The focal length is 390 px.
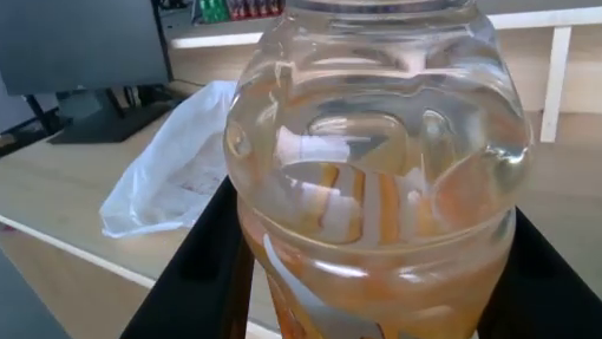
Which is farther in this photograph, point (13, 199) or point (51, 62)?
point (51, 62)

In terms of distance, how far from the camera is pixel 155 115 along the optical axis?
1.010 metres

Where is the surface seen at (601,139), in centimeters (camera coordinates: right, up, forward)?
(41.6, 4.1, 50.5)

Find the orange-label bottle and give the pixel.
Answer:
[377,212]

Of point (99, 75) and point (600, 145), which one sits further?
point (99, 75)

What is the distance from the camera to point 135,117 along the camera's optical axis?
3.345 ft

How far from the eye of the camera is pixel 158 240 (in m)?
0.553

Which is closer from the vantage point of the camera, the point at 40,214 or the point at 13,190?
the point at 40,214

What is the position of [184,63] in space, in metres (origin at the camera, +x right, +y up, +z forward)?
(-0.301, 0.277, 1.031)

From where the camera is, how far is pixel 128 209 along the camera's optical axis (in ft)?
1.881

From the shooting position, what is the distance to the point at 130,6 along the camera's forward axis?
837 mm

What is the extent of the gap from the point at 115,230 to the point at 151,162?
13.6 centimetres

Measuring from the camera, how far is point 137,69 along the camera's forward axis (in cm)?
89.0

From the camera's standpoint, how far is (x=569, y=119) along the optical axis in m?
0.559

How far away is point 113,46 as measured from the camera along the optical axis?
0.893 m

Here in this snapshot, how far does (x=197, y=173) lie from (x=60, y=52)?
55.9 cm

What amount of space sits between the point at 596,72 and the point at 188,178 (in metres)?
0.658

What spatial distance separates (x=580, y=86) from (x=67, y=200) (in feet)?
2.906
